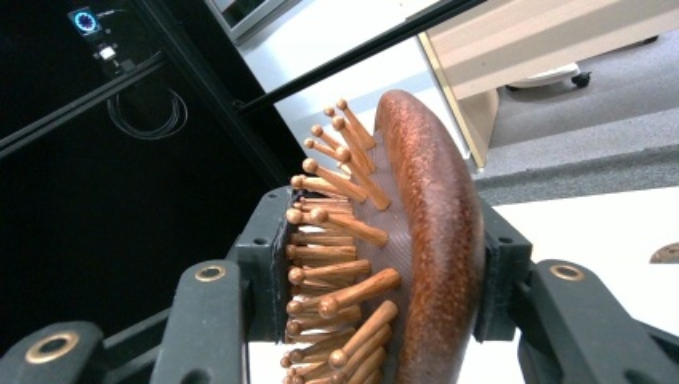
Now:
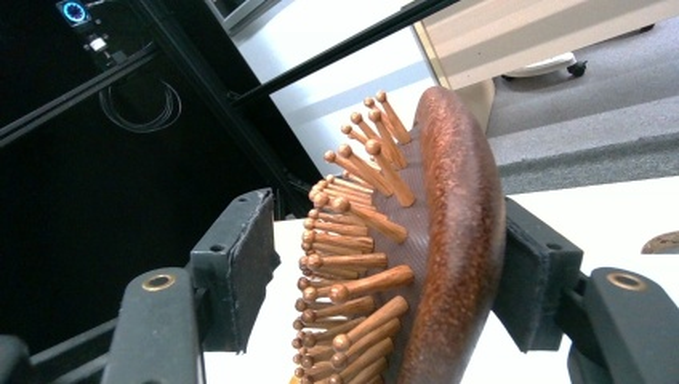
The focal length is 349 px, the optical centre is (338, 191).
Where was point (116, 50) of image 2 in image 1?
[124, 59]
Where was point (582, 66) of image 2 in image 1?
[586, 77]
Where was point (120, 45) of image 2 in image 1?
[129, 54]
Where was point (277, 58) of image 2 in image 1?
[282, 68]
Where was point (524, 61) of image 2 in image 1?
[528, 72]
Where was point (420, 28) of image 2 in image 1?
[424, 38]
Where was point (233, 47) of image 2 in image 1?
[238, 56]
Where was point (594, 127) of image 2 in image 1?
[599, 137]
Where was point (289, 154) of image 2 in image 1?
[293, 162]
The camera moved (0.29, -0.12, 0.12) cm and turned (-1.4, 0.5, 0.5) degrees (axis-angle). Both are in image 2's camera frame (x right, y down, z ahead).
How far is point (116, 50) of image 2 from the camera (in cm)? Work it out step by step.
Match in image 1: (124, 59)
Lens distortion: small
Corrected for the turn = (124, 59) rotated by (1.4, -0.5, -0.5) degrees = (117, 50)
Disparity in x = 117 - 116 = 1 px, too small to triangulate
Depth ≈ 118.6 cm
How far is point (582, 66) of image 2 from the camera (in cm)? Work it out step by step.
Match in image 1: (586, 77)
Lens distortion: small
Corrected for the turn = (586, 77) rotated by (1.4, -0.5, -0.5) degrees = (582, 66)
Disparity in x = 582 - 582 = 0 px, too small to triangulate
Depth ≈ 145.7 cm
